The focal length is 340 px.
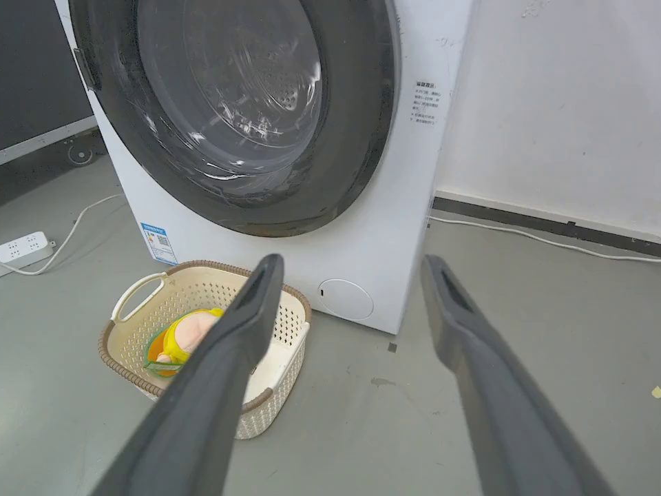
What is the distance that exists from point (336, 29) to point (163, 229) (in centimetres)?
56.3

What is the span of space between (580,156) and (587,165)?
3.4 cm

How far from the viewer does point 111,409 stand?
584 millimetres

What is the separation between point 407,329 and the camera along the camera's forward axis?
714 millimetres

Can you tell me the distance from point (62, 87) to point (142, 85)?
0.876 m

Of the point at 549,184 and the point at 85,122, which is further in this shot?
the point at 85,122

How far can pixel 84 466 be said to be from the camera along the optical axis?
516 millimetres

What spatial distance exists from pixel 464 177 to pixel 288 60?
2.224 feet

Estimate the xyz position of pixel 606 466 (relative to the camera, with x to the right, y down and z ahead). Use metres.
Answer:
(0.433, 0.344, 0.495)

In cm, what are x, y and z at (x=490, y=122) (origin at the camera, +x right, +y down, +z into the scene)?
(41.6, -32.5, 85.3)

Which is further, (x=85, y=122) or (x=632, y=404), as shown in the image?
(x=85, y=122)

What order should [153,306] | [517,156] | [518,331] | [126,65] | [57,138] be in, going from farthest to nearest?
1. [57,138]
2. [517,156]
3. [518,331]
4. [153,306]
5. [126,65]

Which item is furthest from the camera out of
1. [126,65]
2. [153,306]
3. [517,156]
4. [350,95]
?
[517,156]

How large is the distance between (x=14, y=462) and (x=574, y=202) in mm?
1300

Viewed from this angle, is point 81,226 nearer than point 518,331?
No

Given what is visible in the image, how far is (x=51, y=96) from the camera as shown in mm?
1088

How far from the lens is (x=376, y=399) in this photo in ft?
1.967

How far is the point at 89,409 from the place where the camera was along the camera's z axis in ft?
1.917

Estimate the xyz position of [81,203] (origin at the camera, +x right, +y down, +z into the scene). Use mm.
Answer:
(-792, -142, 1087)

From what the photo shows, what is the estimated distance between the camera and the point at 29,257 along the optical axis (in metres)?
0.862

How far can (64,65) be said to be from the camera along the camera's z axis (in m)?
1.092

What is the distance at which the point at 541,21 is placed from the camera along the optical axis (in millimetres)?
693

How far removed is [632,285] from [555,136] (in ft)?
1.386
